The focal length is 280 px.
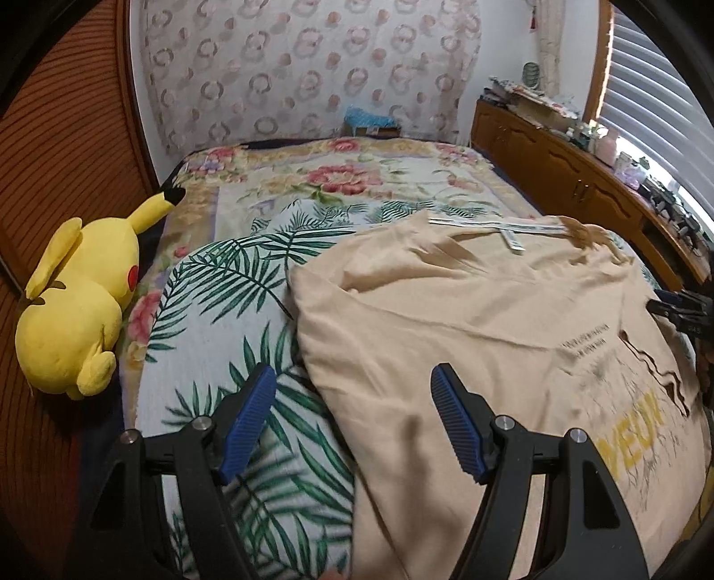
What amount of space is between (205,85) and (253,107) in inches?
15.23

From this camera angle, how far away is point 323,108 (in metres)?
1.503

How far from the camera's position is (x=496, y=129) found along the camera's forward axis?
151.9 cm

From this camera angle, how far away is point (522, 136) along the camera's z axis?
129.7 cm

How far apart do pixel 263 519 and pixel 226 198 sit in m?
0.880

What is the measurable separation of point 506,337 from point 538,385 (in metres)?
0.044

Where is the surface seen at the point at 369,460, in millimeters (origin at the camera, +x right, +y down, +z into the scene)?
(7, 79, 115)

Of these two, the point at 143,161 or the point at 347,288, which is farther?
the point at 143,161

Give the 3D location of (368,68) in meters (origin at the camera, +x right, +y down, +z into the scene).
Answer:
(0.089, -1.494, 1.333)

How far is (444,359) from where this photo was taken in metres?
0.166

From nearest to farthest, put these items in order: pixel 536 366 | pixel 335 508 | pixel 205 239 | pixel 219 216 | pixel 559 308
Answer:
pixel 335 508, pixel 536 366, pixel 559 308, pixel 205 239, pixel 219 216

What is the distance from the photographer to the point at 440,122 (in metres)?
1.669

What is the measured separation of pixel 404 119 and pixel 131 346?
1999 mm

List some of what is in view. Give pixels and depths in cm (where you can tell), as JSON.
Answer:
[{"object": "beige T-shirt", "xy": [469, 312], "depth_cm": 19.0}, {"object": "palm-leaf blanket", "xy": [214, 321], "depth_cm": 18.0}, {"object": "yellow plush toy", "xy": [76, 304]}]

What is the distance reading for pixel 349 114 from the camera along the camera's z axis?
155.7cm

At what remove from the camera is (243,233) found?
649mm

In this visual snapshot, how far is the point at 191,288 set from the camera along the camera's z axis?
0.652 ft

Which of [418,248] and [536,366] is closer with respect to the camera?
[536,366]
